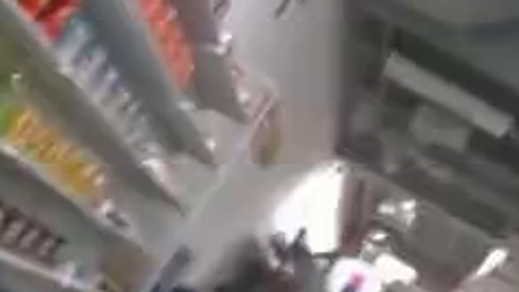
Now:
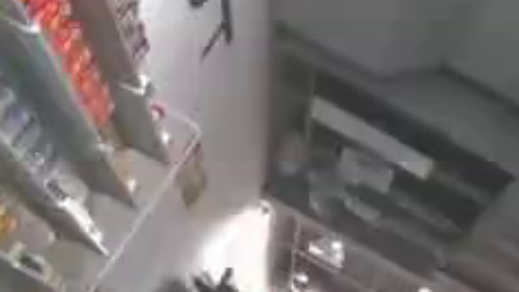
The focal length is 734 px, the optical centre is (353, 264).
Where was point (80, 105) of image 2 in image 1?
[164, 64]
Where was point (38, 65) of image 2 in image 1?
[126, 25]
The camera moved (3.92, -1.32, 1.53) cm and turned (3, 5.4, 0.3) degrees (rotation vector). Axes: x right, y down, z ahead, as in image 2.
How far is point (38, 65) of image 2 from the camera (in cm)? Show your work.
In image 1: (126, 25)
Lens distortion: small
Corrected for the turn = (126, 25) rotated by (-3, -5.4, -0.3) degrees = (51, 61)
Parallax in x = 51 - 38 = 13 px
Pixels from centre = 51 - 353 = -302 px
Depth = (focal length · move right - pixels from centre · move ahead) / parallax = (734 · 3.92 - (-302) · 1.53) / 13 = (2877.28 - (-462.06)) / 13 = 3339.34 / 13 = 256.9 cm
